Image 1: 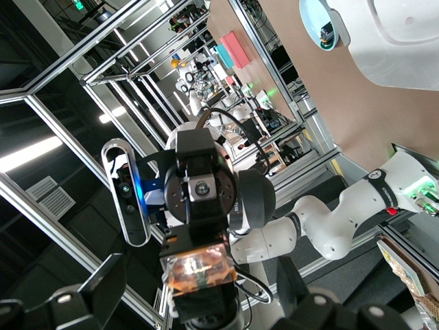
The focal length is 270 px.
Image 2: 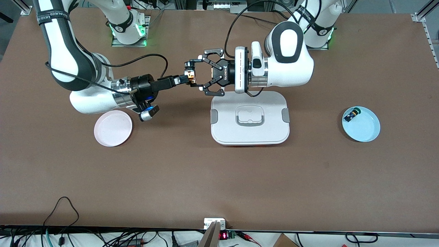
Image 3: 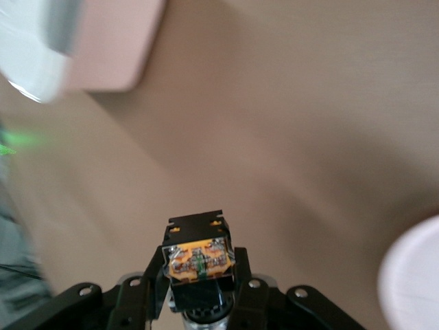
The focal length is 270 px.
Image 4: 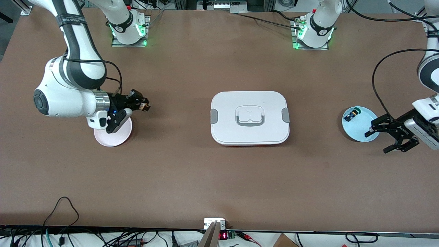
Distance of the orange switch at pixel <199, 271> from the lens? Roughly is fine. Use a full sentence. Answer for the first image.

The distance between the camera and the orange switch at pixel <199, 271> comes out to 22 cm.

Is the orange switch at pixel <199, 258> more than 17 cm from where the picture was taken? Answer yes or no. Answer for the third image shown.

No.

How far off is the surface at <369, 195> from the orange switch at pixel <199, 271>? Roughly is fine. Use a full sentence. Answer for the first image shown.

The orange switch at pixel <199, 271> and the surface at <369, 195> sit about 71 cm from each other.

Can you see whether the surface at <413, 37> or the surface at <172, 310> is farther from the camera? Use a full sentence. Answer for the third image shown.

Between the surface at <413, 37> and the surface at <172, 310>, the more distant from the lens is the surface at <413, 37>.

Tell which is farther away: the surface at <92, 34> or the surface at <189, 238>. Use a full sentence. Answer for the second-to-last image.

Depth comparison of the surface at <92, 34> and the surface at <189, 238>: the farther is the surface at <92, 34>.

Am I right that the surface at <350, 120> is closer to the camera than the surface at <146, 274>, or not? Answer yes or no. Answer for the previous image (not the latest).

No.

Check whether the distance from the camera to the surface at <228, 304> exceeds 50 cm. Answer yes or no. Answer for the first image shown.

No.

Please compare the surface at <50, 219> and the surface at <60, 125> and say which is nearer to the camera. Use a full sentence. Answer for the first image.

Between the surface at <50, 219> and the surface at <60, 125>, the lens is nearest to the surface at <50, 219>.

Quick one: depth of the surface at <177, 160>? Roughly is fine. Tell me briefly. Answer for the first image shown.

The surface at <177, 160> is at a depth of 25 cm.

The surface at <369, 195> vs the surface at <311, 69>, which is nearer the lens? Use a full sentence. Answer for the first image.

Out of the surface at <369, 195> and the surface at <311, 69>, closest to the camera is the surface at <369, 195>.

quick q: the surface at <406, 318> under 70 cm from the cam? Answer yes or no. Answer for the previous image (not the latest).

Yes.

